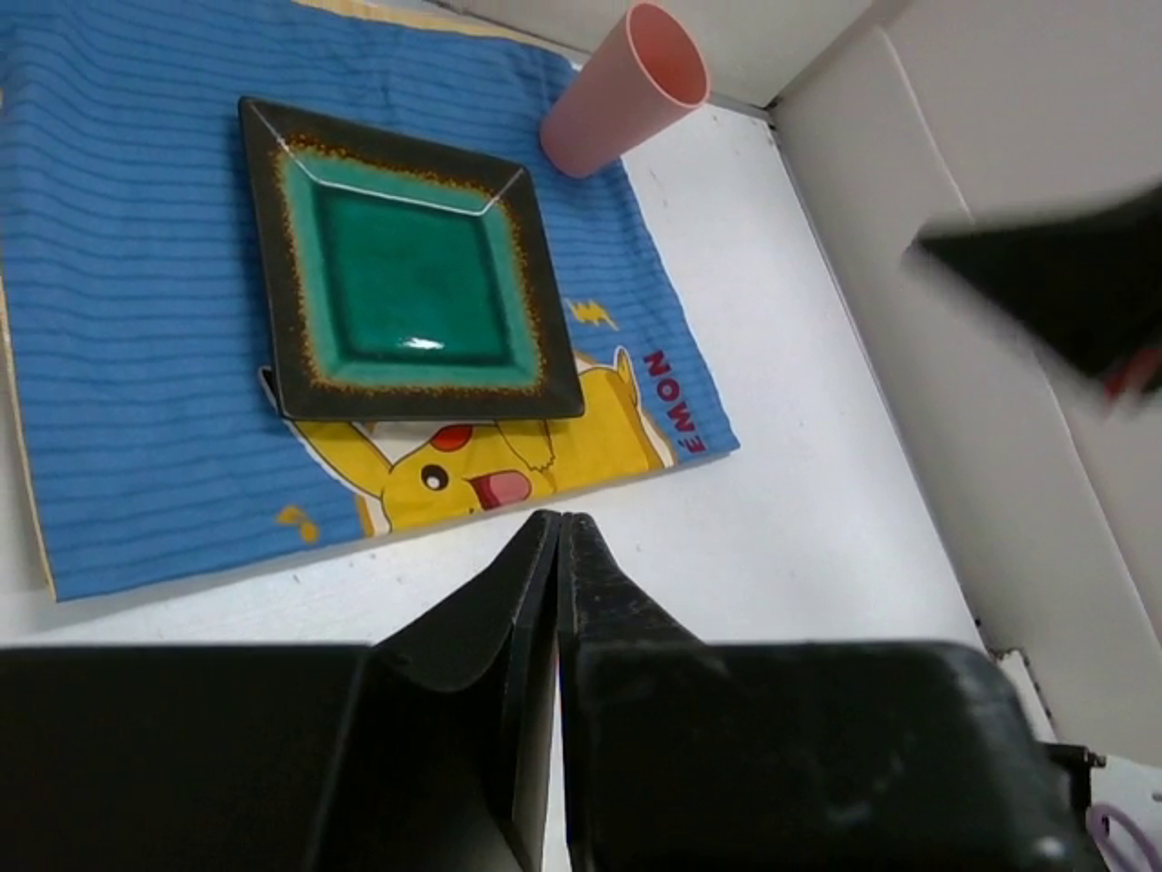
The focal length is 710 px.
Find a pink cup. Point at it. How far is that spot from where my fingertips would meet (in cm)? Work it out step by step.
Where the fingertips would meet: pixel (558, 524), depth: about 14.9 cm
Pink cup: pixel (647, 77), depth: about 49.9 cm
Ahead = object depth - fingertip depth = 49.9 - 14.9 = 35.0 cm
Right of the fingertips: about 4.9 cm
Down from the fingertips: about -27.7 cm
Straight-line distance = sqrt(ahead^2 + right^2 + down^2) = sqrt(35.0^2 + 4.9^2 + (-27.7)^2) = 44.9 cm
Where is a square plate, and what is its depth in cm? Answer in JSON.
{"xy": [413, 295], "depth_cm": 45.9}
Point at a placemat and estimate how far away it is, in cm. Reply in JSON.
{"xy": [167, 471], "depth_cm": 33.8}
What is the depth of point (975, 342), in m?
0.790
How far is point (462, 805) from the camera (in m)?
0.060
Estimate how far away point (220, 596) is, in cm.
34.4
